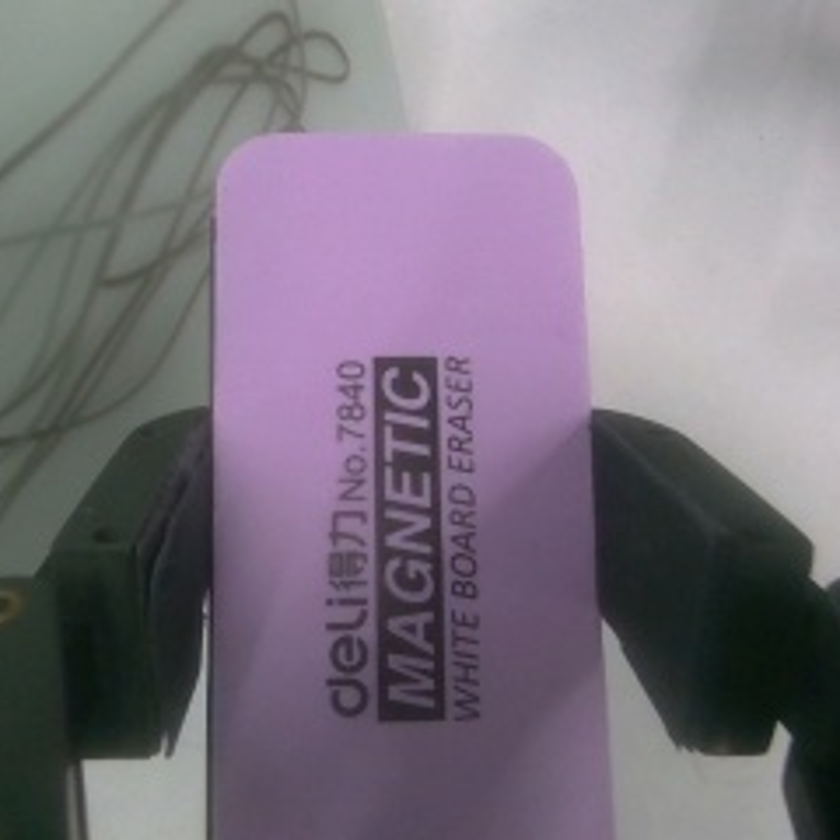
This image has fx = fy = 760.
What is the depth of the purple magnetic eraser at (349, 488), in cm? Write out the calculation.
Physical span: about 4.2 cm
Endpoints: (218, 488), (589, 488)
Apparent span = 589 - 218 = 371 px
Depth = focal length * physical span / apparent span = 760 * 4.2 / 371 = 8.6 cm
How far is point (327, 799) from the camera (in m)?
0.08
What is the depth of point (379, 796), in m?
0.08
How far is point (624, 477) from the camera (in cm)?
8.2
